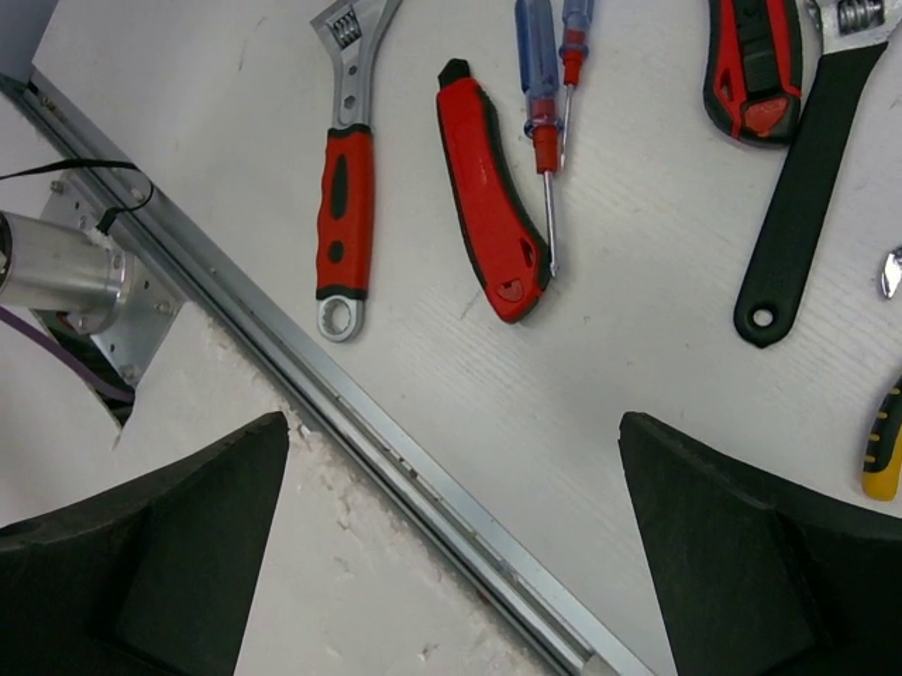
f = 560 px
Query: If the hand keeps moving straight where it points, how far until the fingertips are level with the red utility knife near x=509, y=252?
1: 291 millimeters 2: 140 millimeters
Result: 2
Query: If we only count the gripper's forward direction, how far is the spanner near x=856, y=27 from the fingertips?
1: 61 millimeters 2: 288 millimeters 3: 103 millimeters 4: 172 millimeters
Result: 4
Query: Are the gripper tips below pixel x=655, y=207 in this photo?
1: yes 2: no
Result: 1
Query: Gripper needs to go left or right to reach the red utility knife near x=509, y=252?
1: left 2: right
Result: 2
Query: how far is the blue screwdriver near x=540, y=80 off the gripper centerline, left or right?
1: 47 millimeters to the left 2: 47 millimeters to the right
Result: 2
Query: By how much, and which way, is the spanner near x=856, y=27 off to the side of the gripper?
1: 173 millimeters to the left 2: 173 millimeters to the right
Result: 2
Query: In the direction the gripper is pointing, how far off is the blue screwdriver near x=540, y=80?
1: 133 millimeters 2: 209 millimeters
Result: 2
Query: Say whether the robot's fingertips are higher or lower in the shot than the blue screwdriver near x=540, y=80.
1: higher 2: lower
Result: 2
